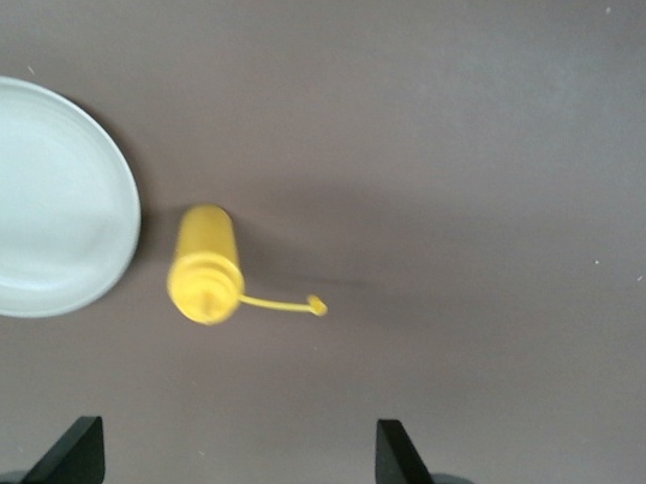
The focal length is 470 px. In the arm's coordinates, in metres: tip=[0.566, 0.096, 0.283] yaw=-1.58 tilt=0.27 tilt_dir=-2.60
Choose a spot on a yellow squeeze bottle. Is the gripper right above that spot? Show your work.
Yellow squeeze bottle: at (207, 285)
Spot straight below the gripper: (224, 283)
Offset right in the picture ≈ -0.011 m
Offset up in the picture ≈ 0.000 m
Picture right, in the arm's axes = (cos(yaw), sin(yaw)) = (cos(-1.58), sin(-1.58)) = (-0.009, -1.000)
Picture up, in the arm's axes = (-sin(yaw), cos(yaw)) = (1.000, -0.009)
Move = offset right × picture right + offset up × picture up = -0.011 × (-0.009, -1.000) + 0.000 × (1.000, -0.009) = (0.000, 0.011) m
Target = tip + move = (0.566, 0.096) + (0.000, 0.011) = (0.566, 0.107) m
Length of the move = √(0.000² + 0.011²) = 0.011 m
Lined up (within 0.02 m)? 0.011 < 0.02, so yes
